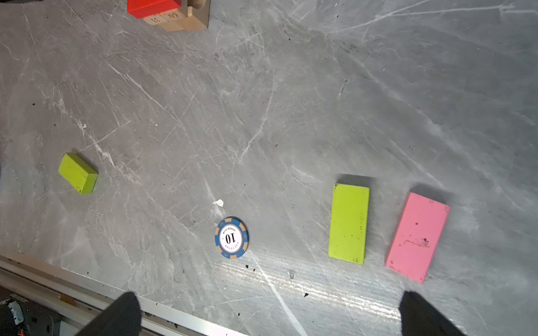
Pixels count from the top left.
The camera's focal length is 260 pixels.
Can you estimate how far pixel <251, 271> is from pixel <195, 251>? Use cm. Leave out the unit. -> 7.1
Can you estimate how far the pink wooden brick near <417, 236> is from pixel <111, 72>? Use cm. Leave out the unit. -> 40.9
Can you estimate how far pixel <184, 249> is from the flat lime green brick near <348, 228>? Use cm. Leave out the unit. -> 19.0
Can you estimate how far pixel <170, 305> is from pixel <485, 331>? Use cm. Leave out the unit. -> 30.2
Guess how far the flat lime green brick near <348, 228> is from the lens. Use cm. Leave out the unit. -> 22.8
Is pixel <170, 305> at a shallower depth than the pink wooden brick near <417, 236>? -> no
